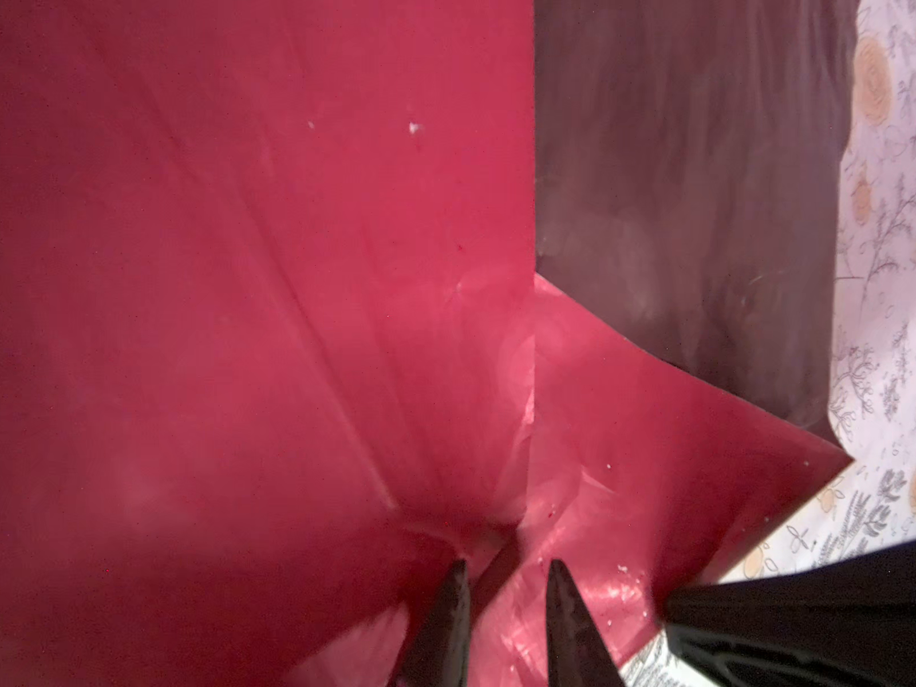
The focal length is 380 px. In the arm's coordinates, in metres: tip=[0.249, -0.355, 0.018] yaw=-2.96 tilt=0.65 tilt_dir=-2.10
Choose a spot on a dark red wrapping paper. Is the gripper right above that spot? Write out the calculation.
Dark red wrapping paper: at (294, 399)
Where the gripper would land: (500, 574)
Gap right in the image ≈ -0.045 m
Gap up in the image ≈ 0.044 m
Image right, in the arm's axes = (cos(yaw), sin(yaw)) = (cos(-2.96), sin(-2.96)) = (-0.984, -0.181)
Image up, in the arm's axes = (-sin(yaw), cos(yaw)) = (0.181, -0.984)
Move = gap right × image right + gap up × image up = -0.045 × (-0.984, -0.181) + 0.044 × (0.181, -0.984) = (0.052, -0.035) m
Target = tip + move = (0.249, -0.355) + (0.052, -0.035) = (0.301, -0.390) m
Length of the move = √(0.052² + (-0.035)²) = 0.063 m
Lined up (within 0.02 m)? 0.063 ≥ 0.02, so no
